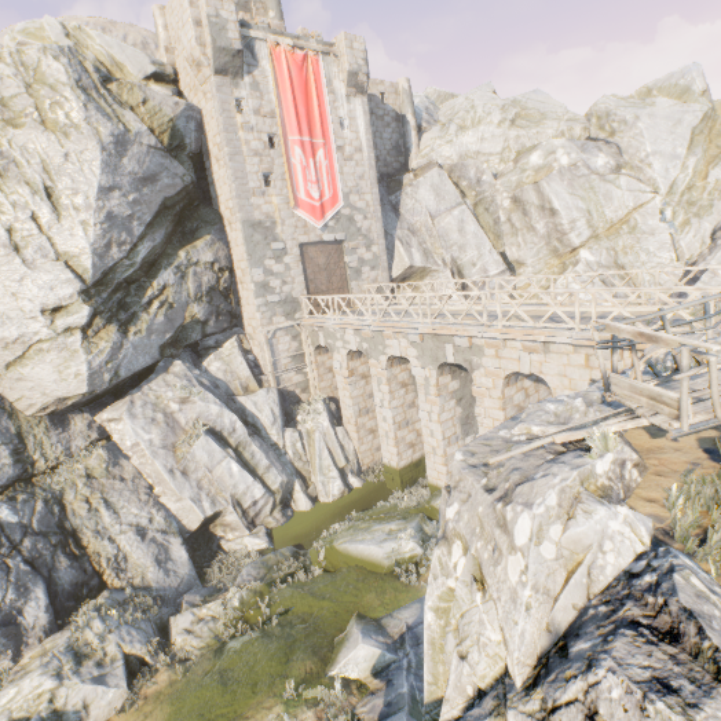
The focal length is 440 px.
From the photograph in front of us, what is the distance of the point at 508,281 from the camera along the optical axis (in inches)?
1138

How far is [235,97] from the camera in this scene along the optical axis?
20.8 meters

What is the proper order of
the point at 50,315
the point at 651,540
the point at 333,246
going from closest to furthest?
the point at 651,540, the point at 50,315, the point at 333,246

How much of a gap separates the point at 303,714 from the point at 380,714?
1.79 meters

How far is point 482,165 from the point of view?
31.1 meters

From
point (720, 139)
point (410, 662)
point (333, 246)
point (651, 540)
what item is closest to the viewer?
point (651, 540)

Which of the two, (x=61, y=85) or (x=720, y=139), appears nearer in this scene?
(x=61, y=85)

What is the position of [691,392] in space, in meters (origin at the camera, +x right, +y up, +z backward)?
(4.11, -0.40, -5.30)

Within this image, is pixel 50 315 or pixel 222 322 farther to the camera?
pixel 222 322

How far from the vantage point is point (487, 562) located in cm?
414

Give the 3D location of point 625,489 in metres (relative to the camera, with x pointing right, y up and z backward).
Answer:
(2.91, -1.40, -4.74)

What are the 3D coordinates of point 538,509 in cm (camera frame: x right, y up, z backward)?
(156, -130, -381)

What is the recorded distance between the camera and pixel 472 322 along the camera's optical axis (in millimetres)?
14605

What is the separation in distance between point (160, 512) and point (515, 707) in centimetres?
1771

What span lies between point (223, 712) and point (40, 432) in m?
12.4

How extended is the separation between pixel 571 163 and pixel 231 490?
2852cm

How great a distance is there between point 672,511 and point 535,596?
70.5 inches

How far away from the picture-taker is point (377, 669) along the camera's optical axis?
10989 mm

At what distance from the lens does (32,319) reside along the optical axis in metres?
16.9

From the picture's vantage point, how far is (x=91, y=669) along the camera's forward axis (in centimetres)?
1291

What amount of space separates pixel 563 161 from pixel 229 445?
27268 mm

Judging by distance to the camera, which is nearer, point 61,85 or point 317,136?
point 61,85

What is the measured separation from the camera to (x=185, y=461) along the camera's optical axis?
1879 cm
